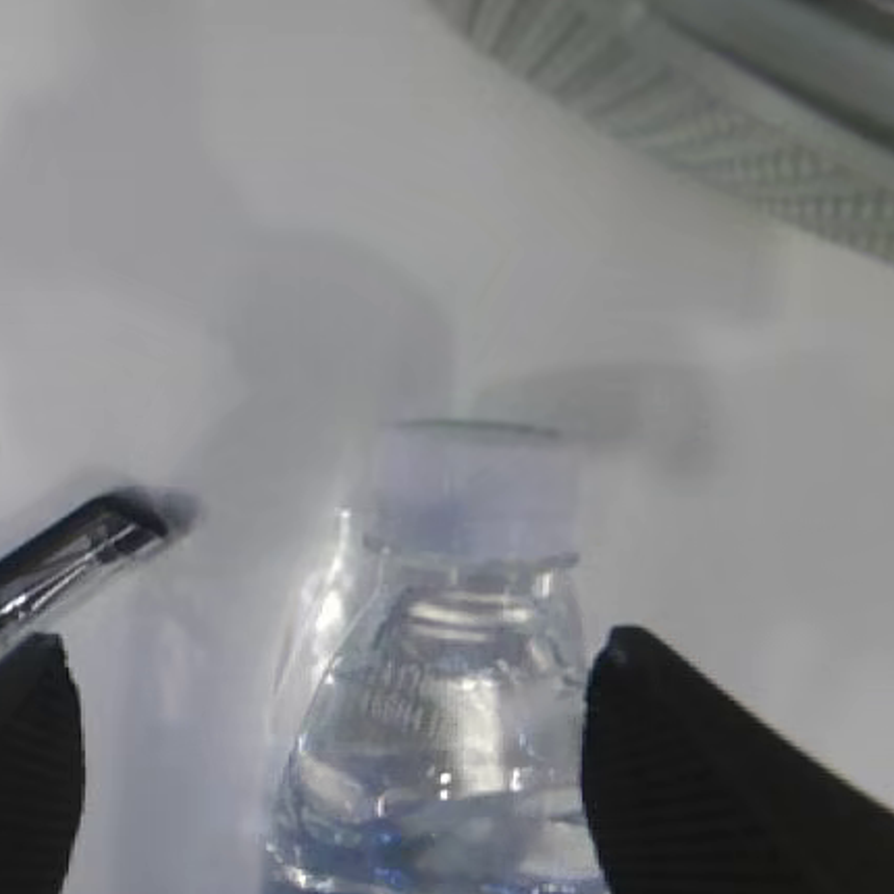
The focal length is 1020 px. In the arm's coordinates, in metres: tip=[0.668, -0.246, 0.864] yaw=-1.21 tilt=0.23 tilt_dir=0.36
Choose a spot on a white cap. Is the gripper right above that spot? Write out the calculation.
White cap: at (456, 489)
Where the gripper would land: (323, 511)
Gap right in the image ≈ 0.019 m
Gap up in the image ≈ 0.013 m
Image right, in the arm's axes = (cos(yaw), sin(yaw)) = (cos(-1.21), sin(-1.21)) = (0.353, -0.936)
Image up, in the arm's axes = (-sin(yaw), cos(yaw)) = (0.936, 0.353)
Move = gap right * image right + gap up * image up = 0.019 * (0.353, -0.936) + 0.013 * (0.936, 0.353) = (0.019, -0.013) m
Goal = tip + move = (0.668, -0.246) + (0.019, -0.013) = (0.687, -0.259) m
Length of the move = sqrt(0.019^2 + (-0.013)^2) = 0.023 m
Lined up (within 0.02 m)? 0.023 >= 0.02, so no
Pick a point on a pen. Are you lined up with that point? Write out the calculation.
Pen: at (115, 531)
Where the gripper would land: (323, 511)
Gap right in the image ≈ -0.037 m
Gap up in the image ≈ -0.001 m
Image right, in the arm's axes = (cos(yaw), sin(yaw)) = (cos(-1.21), sin(-1.21)) = (0.353, -0.936)
Image up, in the arm's axes = (-sin(yaw), cos(yaw)) = (0.936, 0.353)
Move = gap right * image right + gap up * image up = -0.037 * (0.353, -0.936) + (-0.001) * (0.936, 0.353) = (-0.014, 0.034) m
Goal = tip + move = (0.668, -0.246) + (-0.014, 0.034) = (0.654, -0.212) m
Length of the move = sqrt((-0.014)^2 + 0.034^2) = 0.037 m
Lined up (within 0.02 m)? 0.037 >= 0.02, so no
